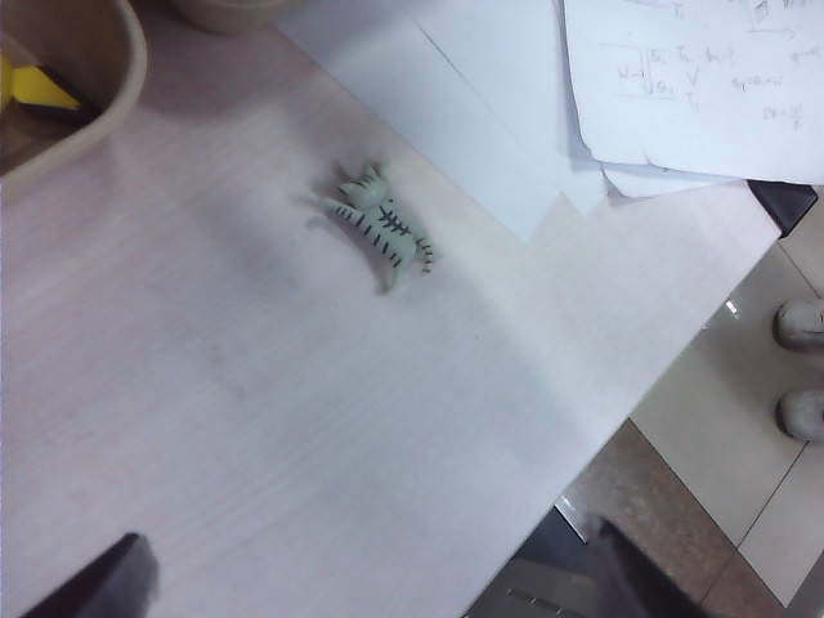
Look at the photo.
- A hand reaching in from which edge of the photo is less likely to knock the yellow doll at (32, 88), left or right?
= right
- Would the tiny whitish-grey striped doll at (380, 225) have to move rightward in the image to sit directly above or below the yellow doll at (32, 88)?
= no
